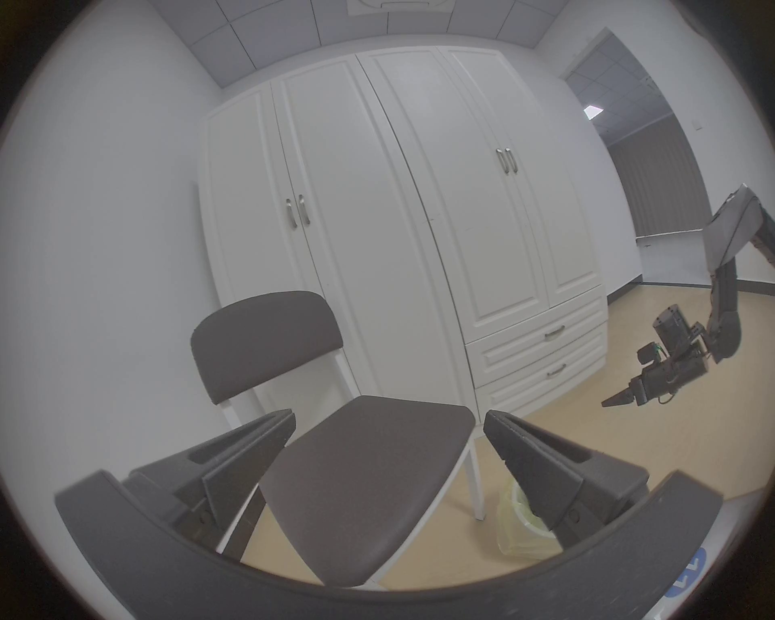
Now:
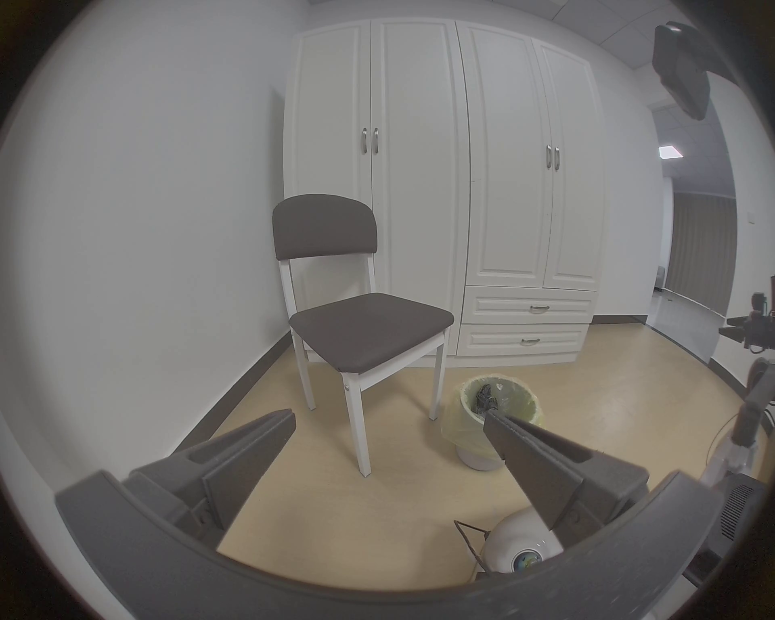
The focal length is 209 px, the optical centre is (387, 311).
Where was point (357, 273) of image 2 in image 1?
[329, 375]
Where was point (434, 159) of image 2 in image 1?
[378, 209]
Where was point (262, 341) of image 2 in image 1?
hidden
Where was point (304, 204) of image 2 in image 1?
[228, 320]
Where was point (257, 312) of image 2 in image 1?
hidden
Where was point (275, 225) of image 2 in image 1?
[197, 360]
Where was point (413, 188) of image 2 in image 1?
[364, 252]
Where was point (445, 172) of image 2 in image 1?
[395, 220]
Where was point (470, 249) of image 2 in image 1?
[456, 300]
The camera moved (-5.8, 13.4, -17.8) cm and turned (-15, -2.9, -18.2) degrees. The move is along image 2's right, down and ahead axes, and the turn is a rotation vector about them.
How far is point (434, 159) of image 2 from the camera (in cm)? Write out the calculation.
Match in image 1: (378, 209)
Lens distortion: too large to triangulate
Depth by eye ≈ 71.1 cm
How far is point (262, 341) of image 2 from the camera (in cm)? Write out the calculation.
Match in image 1: hidden, so can't triangulate
Depth by eye ≈ 101.9 cm
